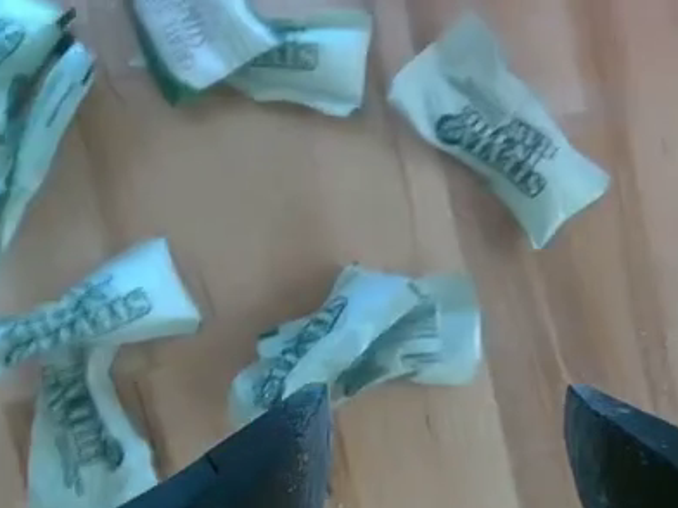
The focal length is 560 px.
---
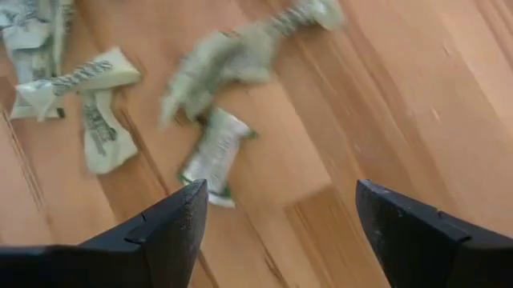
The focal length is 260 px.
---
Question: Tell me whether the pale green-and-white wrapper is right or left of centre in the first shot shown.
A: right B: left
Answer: A

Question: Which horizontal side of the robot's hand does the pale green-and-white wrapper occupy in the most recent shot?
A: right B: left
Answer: B

